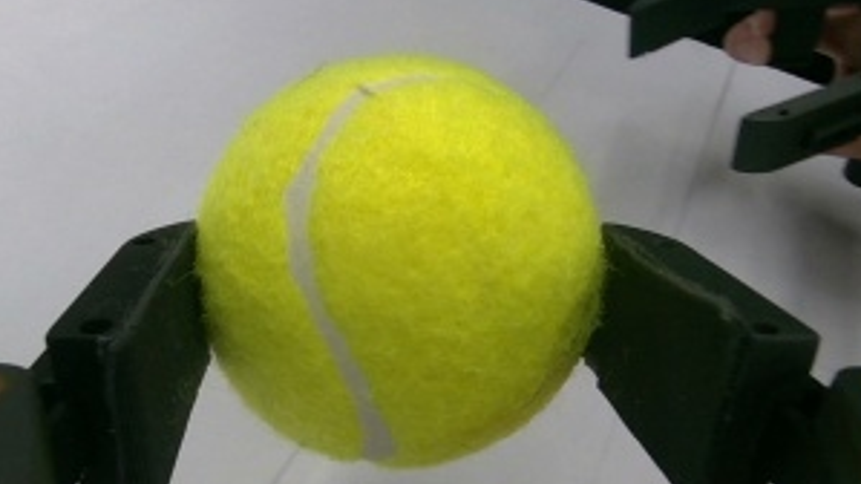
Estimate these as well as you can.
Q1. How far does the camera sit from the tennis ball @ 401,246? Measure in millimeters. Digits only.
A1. 69

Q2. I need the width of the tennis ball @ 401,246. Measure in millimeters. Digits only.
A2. 51

